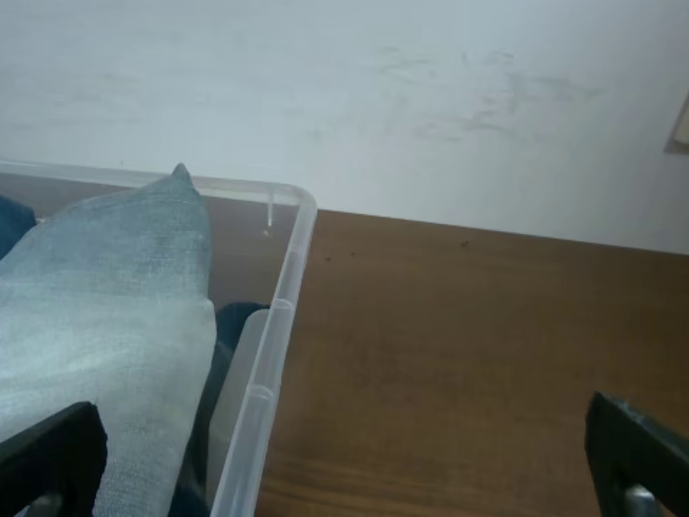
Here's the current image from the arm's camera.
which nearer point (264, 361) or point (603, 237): point (264, 361)
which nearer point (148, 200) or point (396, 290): point (148, 200)
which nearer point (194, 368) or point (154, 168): point (194, 368)
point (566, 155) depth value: 22.9 in
